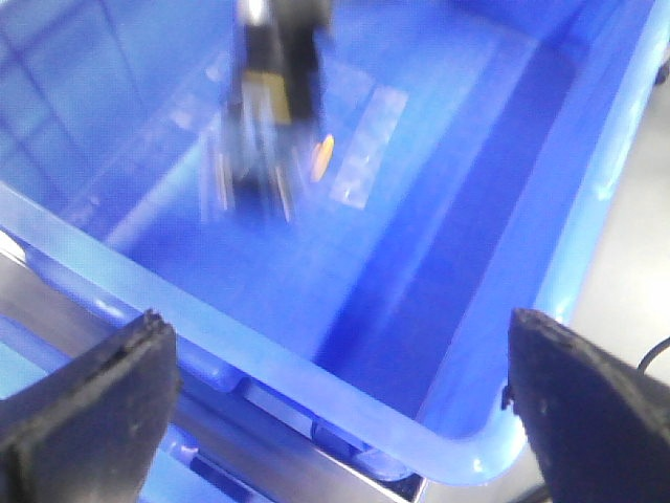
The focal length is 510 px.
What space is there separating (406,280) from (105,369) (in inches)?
12.73

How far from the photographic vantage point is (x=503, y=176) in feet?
1.462

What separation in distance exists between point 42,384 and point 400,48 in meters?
0.484

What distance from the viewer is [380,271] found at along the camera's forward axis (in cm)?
39.8

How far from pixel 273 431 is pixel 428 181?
23.5cm

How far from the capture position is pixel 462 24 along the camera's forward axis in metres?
0.528

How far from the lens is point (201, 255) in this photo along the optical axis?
39.4 cm

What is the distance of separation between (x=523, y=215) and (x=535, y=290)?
15.8 cm

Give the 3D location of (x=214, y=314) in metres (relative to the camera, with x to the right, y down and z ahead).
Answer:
(-0.049, 0.034, 0.208)

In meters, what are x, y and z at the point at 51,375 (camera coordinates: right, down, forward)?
(-0.046, 0.024, 0.085)

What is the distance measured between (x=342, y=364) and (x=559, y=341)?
11.05 inches

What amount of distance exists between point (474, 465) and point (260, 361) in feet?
0.285

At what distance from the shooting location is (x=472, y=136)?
1.527ft

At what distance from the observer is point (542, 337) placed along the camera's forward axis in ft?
0.324

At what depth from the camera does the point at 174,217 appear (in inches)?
15.96

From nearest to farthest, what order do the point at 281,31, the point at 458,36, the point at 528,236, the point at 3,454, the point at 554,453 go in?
the point at 3,454
the point at 554,453
the point at 281,31
the point at 528,236
the point at 458,36

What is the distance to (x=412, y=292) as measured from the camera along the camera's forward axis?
0.391 meters

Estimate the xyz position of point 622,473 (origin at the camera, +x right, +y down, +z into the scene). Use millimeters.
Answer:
(41, 35, 75)

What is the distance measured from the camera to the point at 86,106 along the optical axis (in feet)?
1.181

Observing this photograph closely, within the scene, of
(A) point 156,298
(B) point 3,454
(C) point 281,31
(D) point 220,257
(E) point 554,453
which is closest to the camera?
(B) point 3,454

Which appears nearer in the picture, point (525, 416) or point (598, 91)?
point (525, 416)

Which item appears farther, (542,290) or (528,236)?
(528,236)

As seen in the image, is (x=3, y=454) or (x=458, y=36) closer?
(x=3, y=454)
